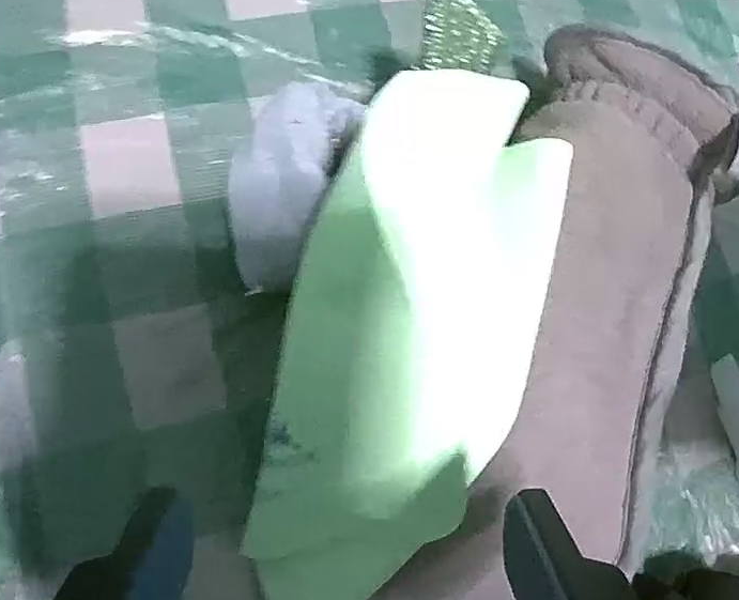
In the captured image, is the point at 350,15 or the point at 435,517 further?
the point at 350,15

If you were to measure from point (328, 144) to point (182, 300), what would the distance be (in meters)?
0.066

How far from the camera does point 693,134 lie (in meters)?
0.195

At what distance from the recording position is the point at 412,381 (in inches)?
5.85

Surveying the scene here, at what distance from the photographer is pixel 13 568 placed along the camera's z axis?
162 millimetres

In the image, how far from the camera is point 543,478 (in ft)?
0.603

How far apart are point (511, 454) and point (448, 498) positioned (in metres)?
0.034

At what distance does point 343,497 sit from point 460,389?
40 mm

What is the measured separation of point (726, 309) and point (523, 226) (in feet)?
0.438

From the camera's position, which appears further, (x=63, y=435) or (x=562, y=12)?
(x=562, y=12)

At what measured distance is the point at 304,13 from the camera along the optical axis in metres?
0.231

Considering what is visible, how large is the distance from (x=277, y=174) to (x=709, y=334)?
0.596 feet

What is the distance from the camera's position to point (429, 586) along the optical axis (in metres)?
0.174

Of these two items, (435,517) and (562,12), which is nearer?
(435,517)

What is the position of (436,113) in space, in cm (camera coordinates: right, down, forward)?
(1.6, -4.3, 14.6)

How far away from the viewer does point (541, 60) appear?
0.823 ft

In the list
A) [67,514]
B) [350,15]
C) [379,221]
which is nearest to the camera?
[379,221]

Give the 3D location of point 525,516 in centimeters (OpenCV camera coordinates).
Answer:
(2.7, 3.6, 10.4)

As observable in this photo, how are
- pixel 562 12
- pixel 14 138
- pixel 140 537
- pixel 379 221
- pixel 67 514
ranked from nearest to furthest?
1. pixel 140 537
2. pixel 379 221
3. pixel 67 514
4. pixel 14 138
5. pixel 562 12

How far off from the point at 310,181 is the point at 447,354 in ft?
0.193

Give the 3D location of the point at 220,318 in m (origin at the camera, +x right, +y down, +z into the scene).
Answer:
(-0.046, 0.005, 0.200)

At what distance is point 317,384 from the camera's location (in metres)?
0.153

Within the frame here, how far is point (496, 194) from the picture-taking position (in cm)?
17.0
